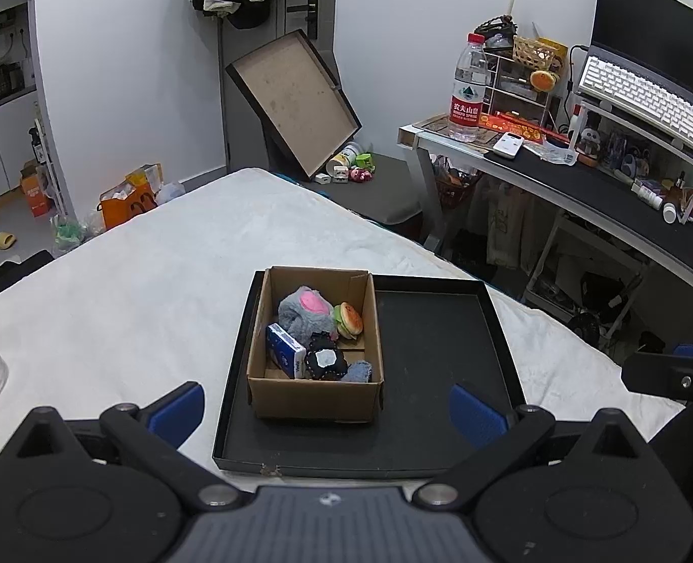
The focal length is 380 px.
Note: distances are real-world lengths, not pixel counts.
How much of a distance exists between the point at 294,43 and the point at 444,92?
1.641ft

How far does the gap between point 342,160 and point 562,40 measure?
75.4 cm

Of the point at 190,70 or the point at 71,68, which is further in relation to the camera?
the point at 190,70

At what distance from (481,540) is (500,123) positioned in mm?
912

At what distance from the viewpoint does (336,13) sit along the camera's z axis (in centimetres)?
111.6

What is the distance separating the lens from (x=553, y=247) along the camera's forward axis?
1037 mm

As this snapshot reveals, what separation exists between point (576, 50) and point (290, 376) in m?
0.988

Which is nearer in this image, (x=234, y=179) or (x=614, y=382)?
(x=614, y=382)

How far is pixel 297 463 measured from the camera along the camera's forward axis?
1.365 ft

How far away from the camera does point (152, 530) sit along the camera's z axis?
43 millimetres

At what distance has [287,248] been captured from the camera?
0.754 metres

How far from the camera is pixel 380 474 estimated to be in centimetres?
39.5

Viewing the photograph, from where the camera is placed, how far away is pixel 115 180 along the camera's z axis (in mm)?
1491

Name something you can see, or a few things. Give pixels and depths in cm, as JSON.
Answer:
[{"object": "white blanket", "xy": [131, 312], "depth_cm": 58.9}, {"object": "black tray", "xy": [434, 443], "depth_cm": 44.9}, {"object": "cardboard box", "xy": [316, 398], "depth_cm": 41.1}]

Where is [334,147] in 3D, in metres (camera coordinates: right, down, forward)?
(-0.036, -0.431, 1.150)

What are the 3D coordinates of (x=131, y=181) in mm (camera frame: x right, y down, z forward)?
(-965, -462, 1459)

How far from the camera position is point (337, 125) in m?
1.167

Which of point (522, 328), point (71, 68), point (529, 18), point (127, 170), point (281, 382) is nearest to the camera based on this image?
point (281, 382)
